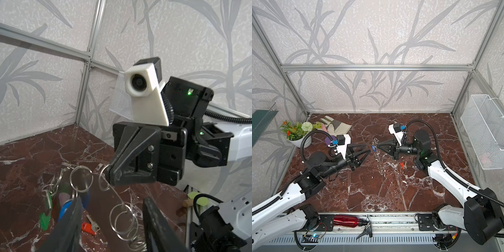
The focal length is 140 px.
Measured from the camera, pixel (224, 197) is 0.686 m away.
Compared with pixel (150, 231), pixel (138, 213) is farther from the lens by 0.407 m.
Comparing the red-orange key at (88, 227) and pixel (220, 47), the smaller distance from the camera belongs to the red-orange key at (88, 227).
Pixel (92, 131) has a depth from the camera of 0.909 m.
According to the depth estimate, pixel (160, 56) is 0.673 m from the camera.
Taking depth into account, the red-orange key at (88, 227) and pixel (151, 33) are 0.752 m apart.
